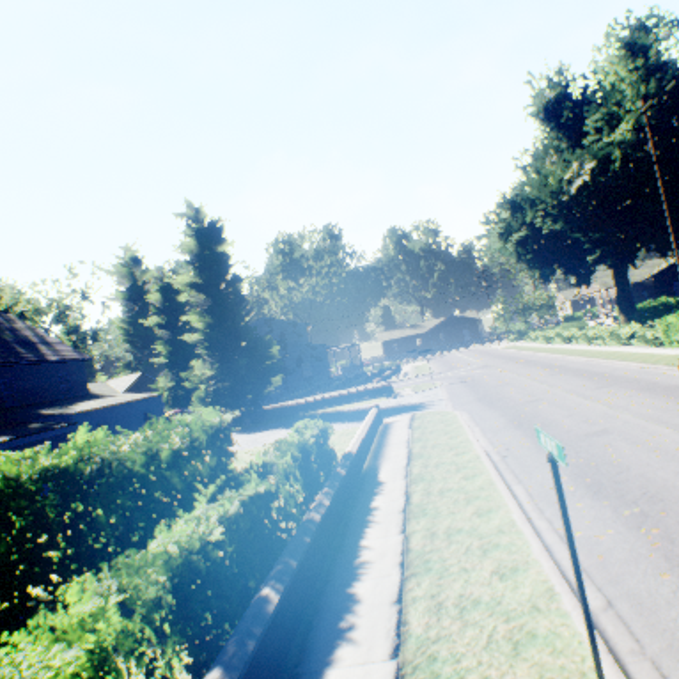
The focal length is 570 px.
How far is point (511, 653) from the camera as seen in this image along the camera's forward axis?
577cm

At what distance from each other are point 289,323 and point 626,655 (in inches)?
2662

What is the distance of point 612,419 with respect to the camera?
1617 cm

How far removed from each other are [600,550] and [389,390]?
29.3 metres

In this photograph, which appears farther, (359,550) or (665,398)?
(665,398)

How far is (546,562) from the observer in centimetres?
766

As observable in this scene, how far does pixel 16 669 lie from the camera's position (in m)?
3.96

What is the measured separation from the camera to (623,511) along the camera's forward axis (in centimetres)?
916

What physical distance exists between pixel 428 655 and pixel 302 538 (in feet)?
10.2

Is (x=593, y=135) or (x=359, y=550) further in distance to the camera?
(x=593, y=135)

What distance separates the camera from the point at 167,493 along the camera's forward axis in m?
10.2

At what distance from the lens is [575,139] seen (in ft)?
157

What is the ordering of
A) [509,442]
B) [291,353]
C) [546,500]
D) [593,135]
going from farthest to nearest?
[291,353]
[593,135]
[509,442]
[546,500]

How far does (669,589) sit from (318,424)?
949cm

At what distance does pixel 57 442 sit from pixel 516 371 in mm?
27035

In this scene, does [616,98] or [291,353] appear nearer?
[616,98]

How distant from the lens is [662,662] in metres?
5.28

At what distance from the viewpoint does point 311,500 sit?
1169 centimetres

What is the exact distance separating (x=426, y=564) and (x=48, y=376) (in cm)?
3295

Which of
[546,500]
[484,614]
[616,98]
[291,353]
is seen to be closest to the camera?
[484,614]

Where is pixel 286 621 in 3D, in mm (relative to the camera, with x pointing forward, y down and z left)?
(6969, 3475, 646)

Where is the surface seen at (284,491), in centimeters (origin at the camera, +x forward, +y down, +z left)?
(1071, 289, 102)

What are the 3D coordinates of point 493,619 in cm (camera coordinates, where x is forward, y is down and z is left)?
(650, 325, -179)
